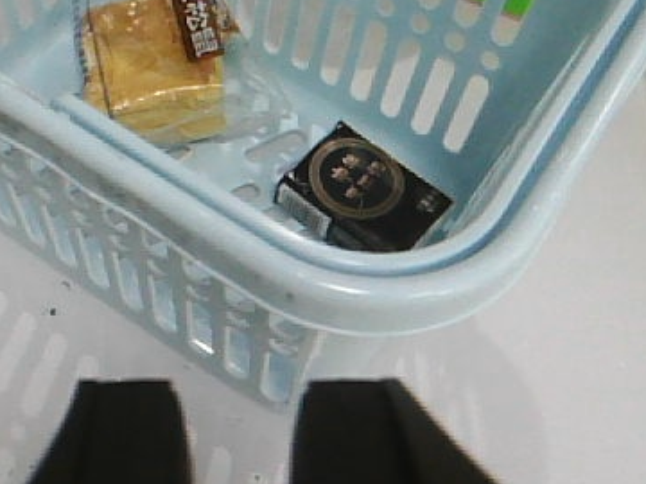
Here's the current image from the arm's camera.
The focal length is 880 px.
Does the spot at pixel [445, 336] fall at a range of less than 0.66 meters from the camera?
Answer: Yes
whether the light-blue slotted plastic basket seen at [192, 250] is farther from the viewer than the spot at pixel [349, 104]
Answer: No
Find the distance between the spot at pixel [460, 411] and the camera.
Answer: ~0.427 meters
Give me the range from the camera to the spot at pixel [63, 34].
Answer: ~0.498 meters
